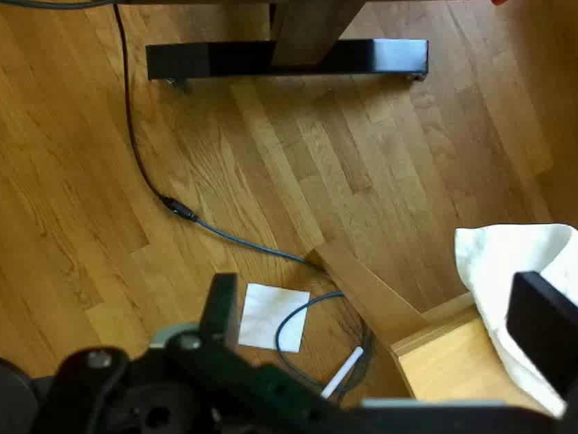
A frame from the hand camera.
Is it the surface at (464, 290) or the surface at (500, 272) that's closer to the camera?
The surface at (500, 272)

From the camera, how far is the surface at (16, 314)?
Around 1.28 m

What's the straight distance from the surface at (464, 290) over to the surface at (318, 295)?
Around 0.41 m

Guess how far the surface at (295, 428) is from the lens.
Around 0.08 m

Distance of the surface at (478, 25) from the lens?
Around 1.32 m

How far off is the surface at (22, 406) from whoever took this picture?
Around 1.27 m

